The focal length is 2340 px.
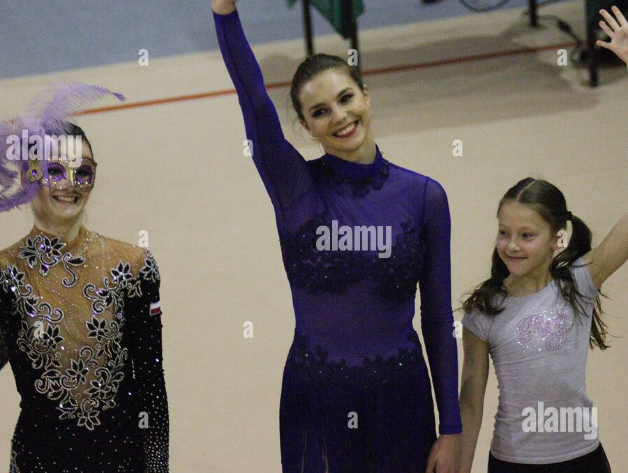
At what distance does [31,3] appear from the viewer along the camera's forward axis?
1738cm

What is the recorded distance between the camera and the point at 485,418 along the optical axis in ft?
26.7

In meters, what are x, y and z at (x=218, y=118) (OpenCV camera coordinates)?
(-0.53, -0.65, 12.96)

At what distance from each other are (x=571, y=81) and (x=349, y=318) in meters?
8.36

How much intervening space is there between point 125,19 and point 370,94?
3558 millimetres

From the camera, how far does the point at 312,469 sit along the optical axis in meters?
5.16

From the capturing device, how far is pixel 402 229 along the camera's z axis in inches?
194

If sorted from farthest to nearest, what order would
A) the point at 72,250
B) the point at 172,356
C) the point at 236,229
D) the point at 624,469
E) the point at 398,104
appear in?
1. the point at 398,104
2. the point at 236,229
3. the point at 172,356
4. the point at 624,469
5. the point at 72,250

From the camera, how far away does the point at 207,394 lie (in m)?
8.52

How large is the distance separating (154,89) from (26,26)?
2.82 meters

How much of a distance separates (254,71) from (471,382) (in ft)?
3.39

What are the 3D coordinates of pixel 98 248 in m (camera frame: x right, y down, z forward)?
(-0.46, 0.02, 5.02)

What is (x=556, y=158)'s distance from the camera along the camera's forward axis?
11270mm

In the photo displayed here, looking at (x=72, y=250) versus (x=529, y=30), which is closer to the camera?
(x=72, y=250)

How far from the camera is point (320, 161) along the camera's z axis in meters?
5.04

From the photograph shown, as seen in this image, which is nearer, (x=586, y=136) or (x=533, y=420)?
(x=533, y=420)

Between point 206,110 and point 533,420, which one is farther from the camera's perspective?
point 206,110

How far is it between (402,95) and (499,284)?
26.3ft

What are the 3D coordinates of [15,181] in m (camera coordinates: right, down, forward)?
(-0.63, -0.12, 4.99)

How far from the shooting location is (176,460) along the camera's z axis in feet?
25.8

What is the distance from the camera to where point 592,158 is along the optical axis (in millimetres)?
11150

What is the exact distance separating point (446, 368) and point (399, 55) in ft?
31.7

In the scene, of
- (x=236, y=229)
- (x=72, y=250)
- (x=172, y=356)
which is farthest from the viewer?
(x=236, y=229)
